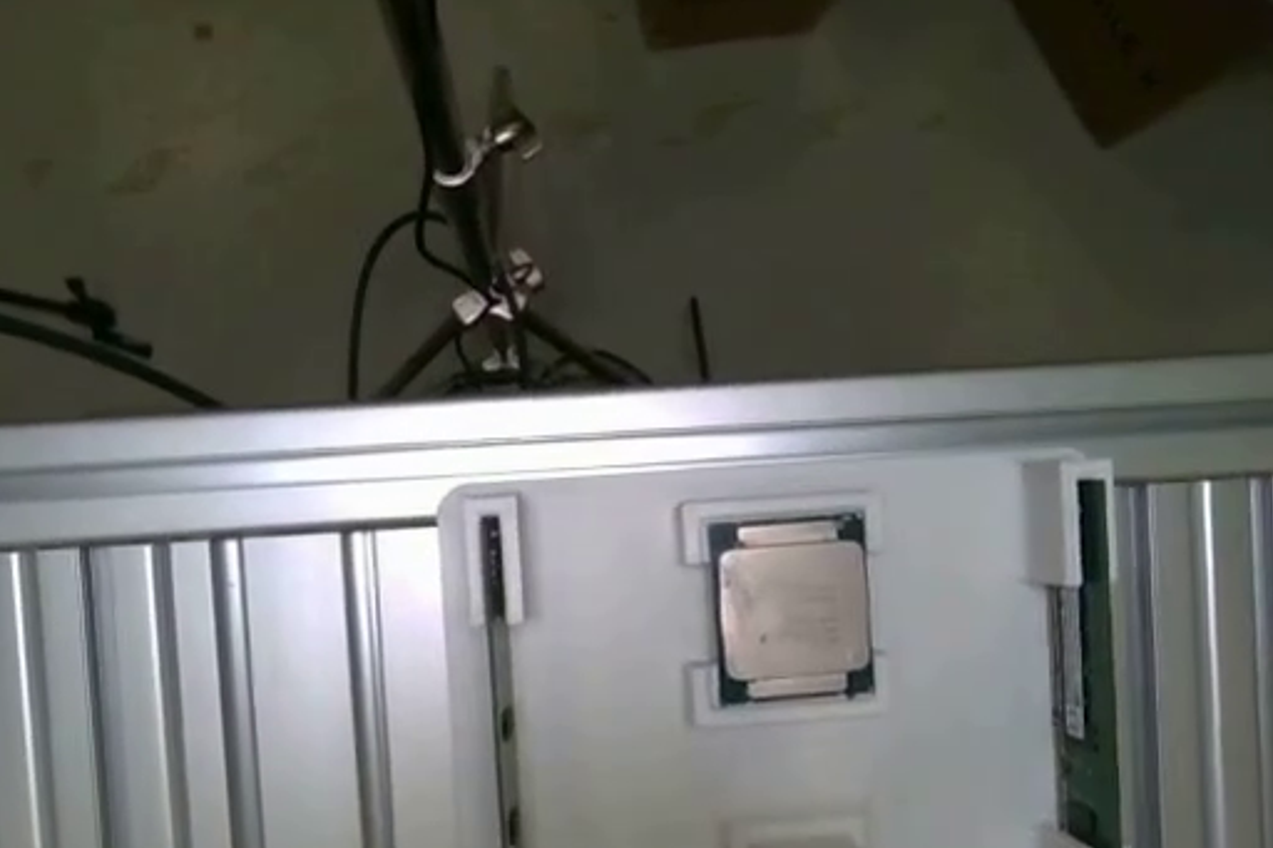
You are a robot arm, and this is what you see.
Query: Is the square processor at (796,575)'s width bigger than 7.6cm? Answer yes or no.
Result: no
